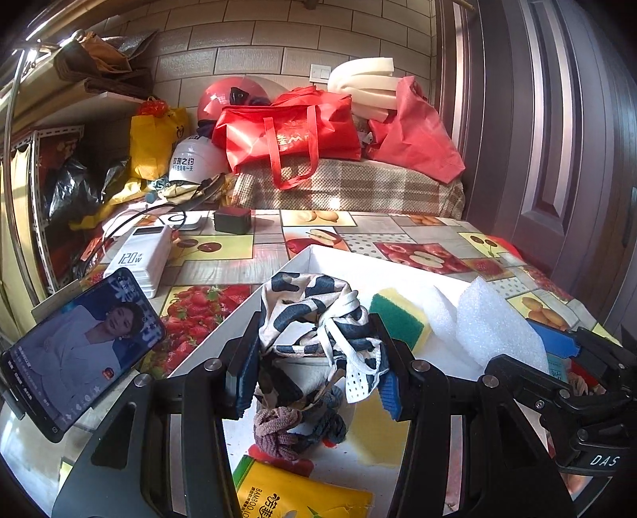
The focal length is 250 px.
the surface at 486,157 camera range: 65.5 cm
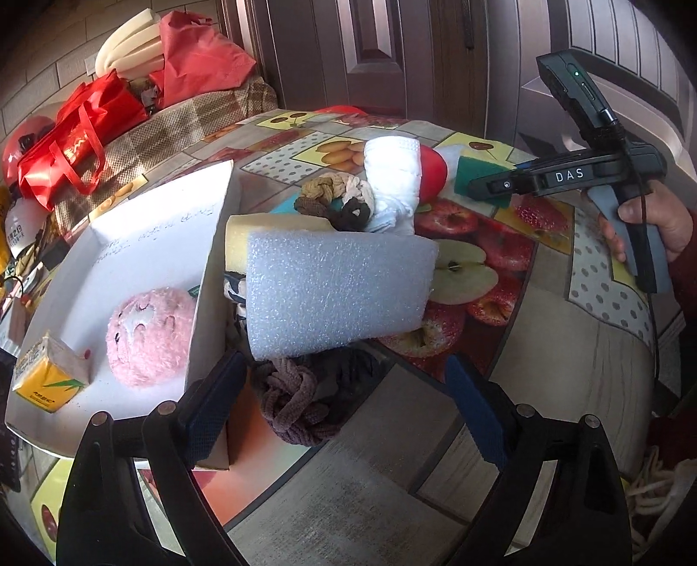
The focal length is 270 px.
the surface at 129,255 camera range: 23.5 cm
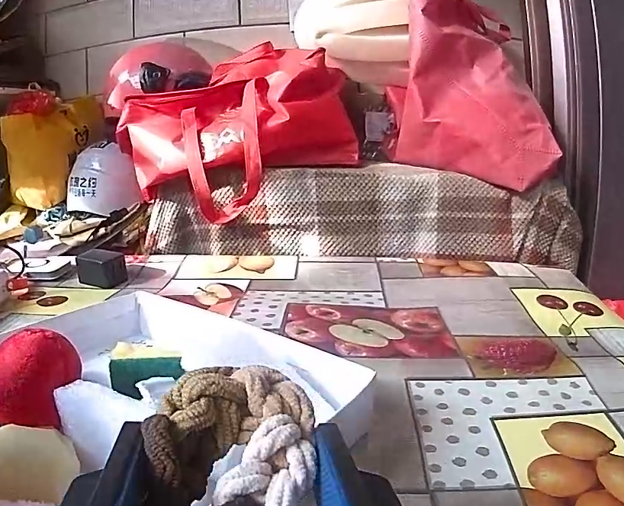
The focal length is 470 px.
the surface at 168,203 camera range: 79.6 cm
